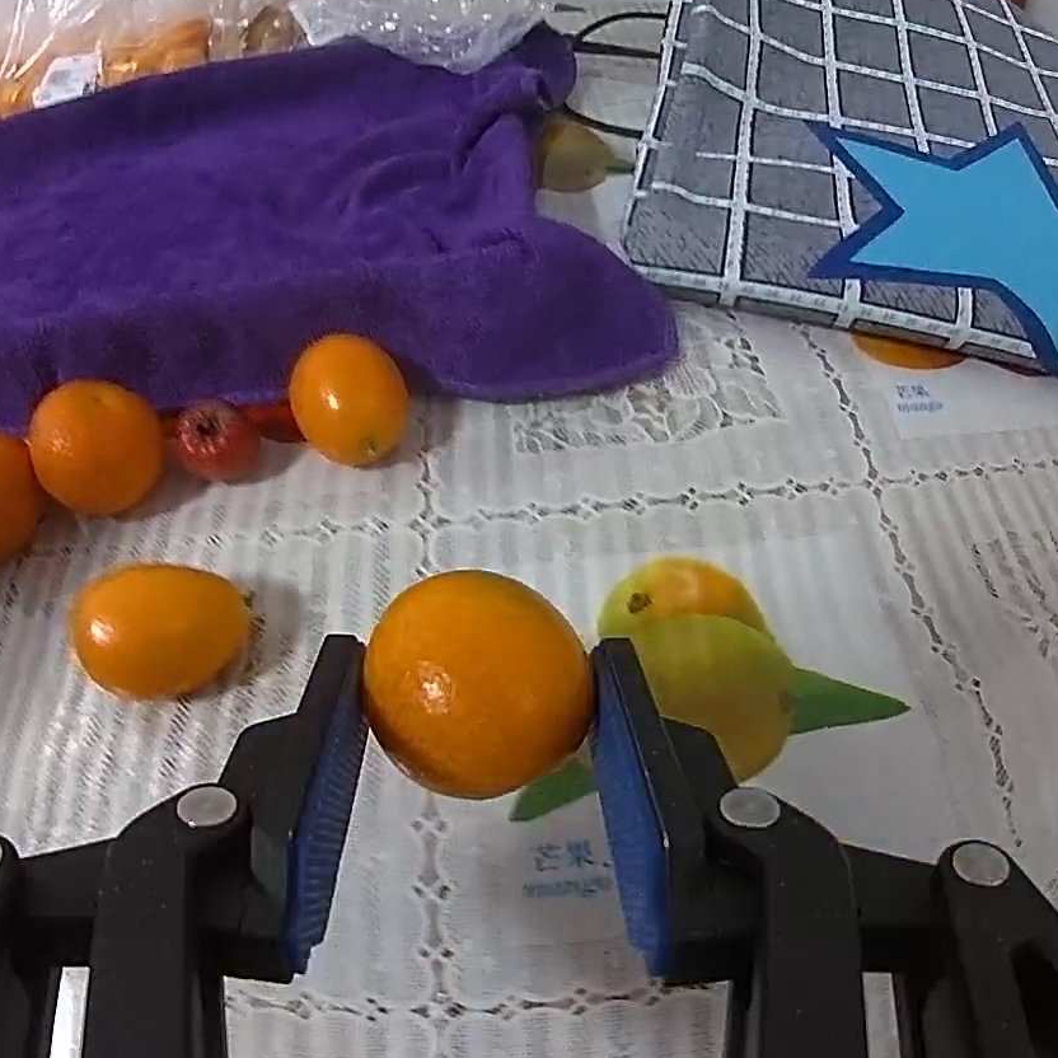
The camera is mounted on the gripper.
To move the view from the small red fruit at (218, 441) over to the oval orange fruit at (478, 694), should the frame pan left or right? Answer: right
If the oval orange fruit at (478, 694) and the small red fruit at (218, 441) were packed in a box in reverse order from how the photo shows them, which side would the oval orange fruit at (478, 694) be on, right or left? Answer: left
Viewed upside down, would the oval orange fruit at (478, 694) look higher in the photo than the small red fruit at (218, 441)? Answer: yes
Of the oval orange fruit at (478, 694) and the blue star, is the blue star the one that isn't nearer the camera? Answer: yes
